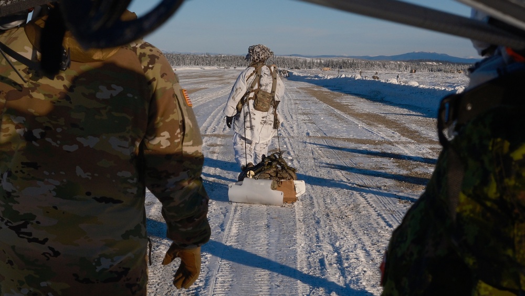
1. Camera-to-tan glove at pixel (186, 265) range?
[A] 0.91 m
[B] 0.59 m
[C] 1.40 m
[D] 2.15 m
[D]
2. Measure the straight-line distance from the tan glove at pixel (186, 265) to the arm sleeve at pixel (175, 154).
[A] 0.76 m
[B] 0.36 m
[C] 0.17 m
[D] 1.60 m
[B]
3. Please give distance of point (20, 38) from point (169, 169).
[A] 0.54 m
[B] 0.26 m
[A]
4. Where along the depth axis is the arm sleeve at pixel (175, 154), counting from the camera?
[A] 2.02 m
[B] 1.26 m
[A]
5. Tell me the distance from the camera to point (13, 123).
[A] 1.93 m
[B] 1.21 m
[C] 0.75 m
[A]
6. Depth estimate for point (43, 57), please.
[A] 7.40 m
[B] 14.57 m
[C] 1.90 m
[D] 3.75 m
[C]
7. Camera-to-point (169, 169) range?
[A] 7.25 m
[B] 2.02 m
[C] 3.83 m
[B]
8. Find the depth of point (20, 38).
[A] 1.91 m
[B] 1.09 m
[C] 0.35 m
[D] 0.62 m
[A]
